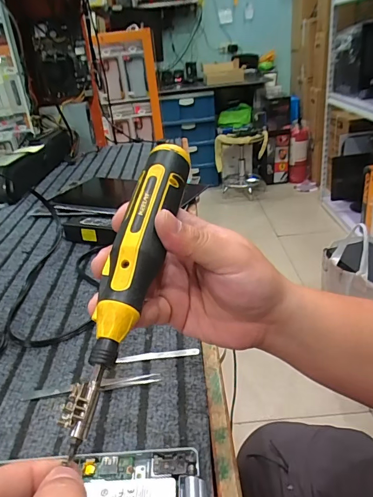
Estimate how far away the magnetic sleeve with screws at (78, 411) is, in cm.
20.7
